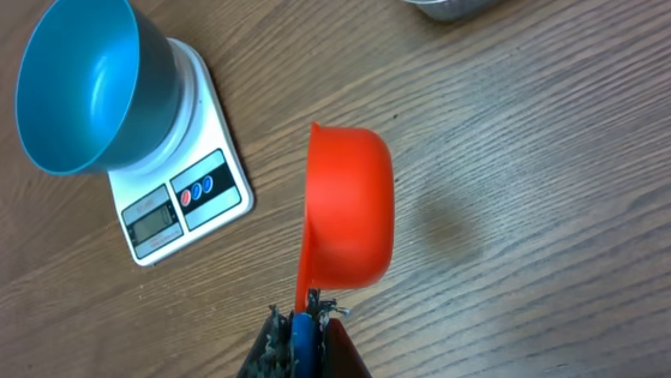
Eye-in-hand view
- Which has the lower depth value, the spot at pixel (31, 286) or the spot at pixel (195, 313)?
- The closer one is the spot at pixel (195, 313).
- Need to know the nearer one: the spot at pixel (455, 93) or the spot at pixel (241, 198).
- The spot at pixel (455, 93) is nearer.
- Quick one: depth of the spot at pixel (156, 292)?
- Its depth is about 389 mm.
- distance camera the spot at pixel (413, 227)
- Depth: 296 mm.
- Camera distance of the spot at pixel (84, 202)?
- 450 mm or so.
- Let me check the distance from the spot at pixel (156, 292) to the spot at pixel (413, 227).
- It comes to 270 mm.
